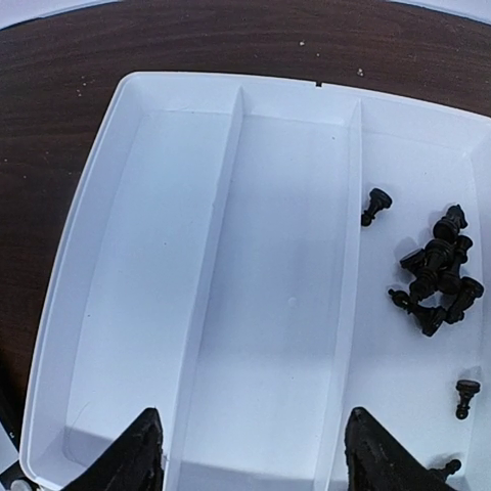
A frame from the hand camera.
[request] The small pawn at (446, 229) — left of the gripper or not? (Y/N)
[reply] N
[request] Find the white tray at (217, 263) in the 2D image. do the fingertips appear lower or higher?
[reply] The fingertips are lower in the 2D image.
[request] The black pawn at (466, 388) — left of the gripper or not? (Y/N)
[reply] N
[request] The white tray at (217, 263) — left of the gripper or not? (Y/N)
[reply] Y
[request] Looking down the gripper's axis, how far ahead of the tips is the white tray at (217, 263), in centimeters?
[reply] Roughly 12.4 cm.
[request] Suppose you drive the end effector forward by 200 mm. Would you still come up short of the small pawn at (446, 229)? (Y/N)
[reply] N
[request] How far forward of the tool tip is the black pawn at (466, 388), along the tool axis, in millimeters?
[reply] Roughly 56 mm ahead of the tips.
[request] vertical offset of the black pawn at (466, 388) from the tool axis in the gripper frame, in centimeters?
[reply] Move 6.0 cm down.
